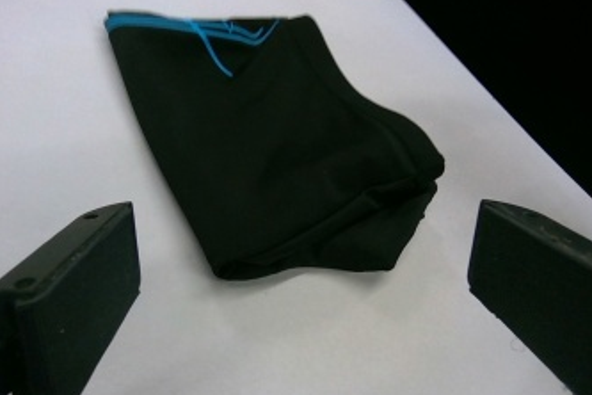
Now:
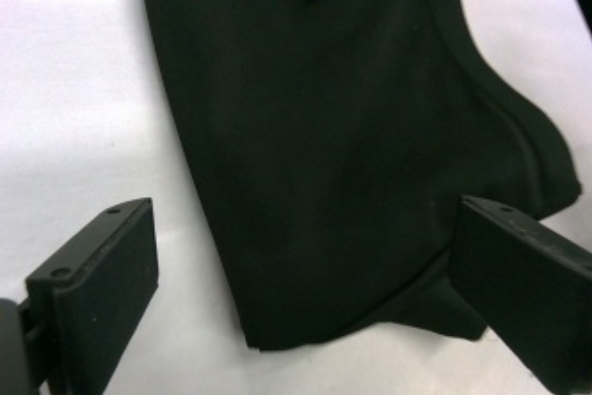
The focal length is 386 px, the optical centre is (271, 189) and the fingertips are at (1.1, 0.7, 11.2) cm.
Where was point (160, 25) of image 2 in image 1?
[136, 99]
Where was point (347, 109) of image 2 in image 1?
[265, 132]
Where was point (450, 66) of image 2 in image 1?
[333, 99]
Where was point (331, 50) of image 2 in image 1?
[250, 103]
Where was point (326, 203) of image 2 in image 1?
[255, 184]
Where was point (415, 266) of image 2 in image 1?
[322, 211]
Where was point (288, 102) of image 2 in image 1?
[224, 132]
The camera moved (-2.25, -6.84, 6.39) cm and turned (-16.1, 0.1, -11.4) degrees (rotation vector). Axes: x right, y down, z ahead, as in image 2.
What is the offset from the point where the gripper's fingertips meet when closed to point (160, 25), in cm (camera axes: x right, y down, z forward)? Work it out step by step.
In image 1: (136, 99)
Lens distortion: small
With the camera's turn undone = (136, 99) rotated by (16.1, -0.1, 11.4) degrees = (153, -56)
Disparity in y = -56 - 25 = -81 px
Pixels from centre = -56 - 189 = -245 px
Depth = (focal length * move down - pixels from centre * move ahead) / disparity = (386 * (-6.84) - (-245) * 6.39) / (-81) = (-2640.24 - (-1565.55)) / (-81) = -1074.69 / (-81) = 13.3 cm
Right of the camera = (x - centre x) * depth / focal length = (160 - 271) * 13.3 / 386 = -3.8 cm
Down from the camera = (y - centre y) * depth / focal length = (25 - 189) * 13.3 / 386 = -5.7 cm
Offset = (right, down, depth) - fingertips = (-3.8, -5.7, 13.3) - (1.1, 0.7, 11.2) = (-4.9, -6.4, 2.1) cm
If I closed now, would that point be between the fingertips? no
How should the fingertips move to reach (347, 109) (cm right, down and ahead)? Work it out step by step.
In image 1: (265, 132)
Lens distortion: small
With the camera's turn undone = (265, 132) rotated by (16.1, -0.1, 11.4) degrees = (288, 14)
Disparity in y = 14 - 109 = -95 px
Pixels from centre = 14 - 189 = -175 px
Depth = (focal length * move down - pixels from centre * move ahead) / disparity = (386 * (-6.84) - (-175) * 6.39) / (-95) = (-2640.24 - (-1118.25)) / (-95) = -1521.99 / (-95) = 16.0 cm
Right of the camera = (x - centre x) * depth / focal length = (347 - 271) * 16.0 / 386 = 3.2 cm
Down from the camera = (y - centre y) * depth / focal length = (109 - 189) * 16.0 / 386 = -3.3 cm
Offset = (right, down, depth) - fingertips = (3.2, -3.3, 16.0) - (1.1, 0.7, 11.2) = (2.1, -4.0, 4.8) cm
If I closed now, would that point be between the fingertips? no
